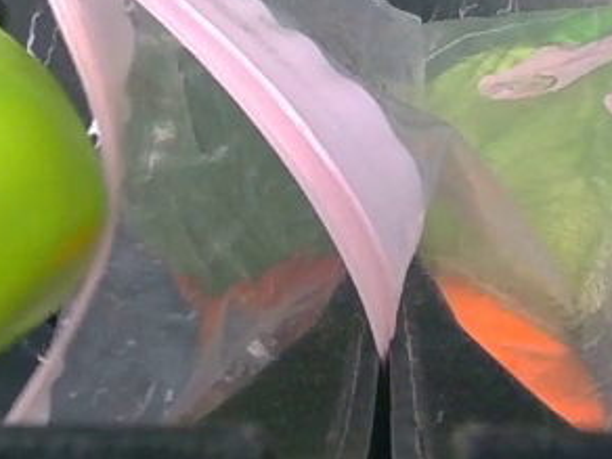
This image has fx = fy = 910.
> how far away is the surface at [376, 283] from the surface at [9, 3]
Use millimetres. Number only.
425
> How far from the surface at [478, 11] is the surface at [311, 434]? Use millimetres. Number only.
355
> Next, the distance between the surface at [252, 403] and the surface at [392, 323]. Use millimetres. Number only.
29
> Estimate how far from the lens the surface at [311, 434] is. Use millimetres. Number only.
80
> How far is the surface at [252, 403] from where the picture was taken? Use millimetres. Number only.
89
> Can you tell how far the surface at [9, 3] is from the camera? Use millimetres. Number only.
483
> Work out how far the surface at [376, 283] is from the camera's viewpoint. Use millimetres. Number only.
111
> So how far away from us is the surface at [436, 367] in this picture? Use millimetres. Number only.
97
